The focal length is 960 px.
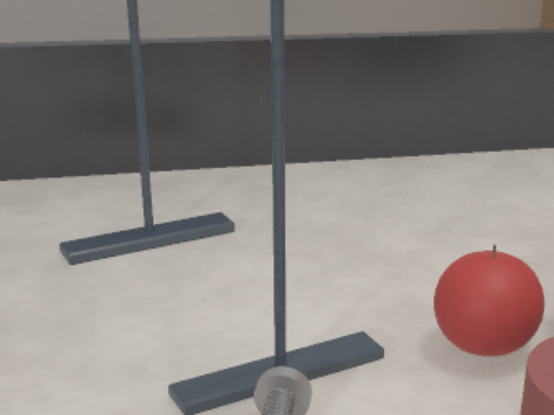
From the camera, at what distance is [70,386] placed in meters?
0.691

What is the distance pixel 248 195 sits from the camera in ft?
3.370

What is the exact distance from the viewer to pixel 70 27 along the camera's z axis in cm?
289.1

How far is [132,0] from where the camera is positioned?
2.715ft
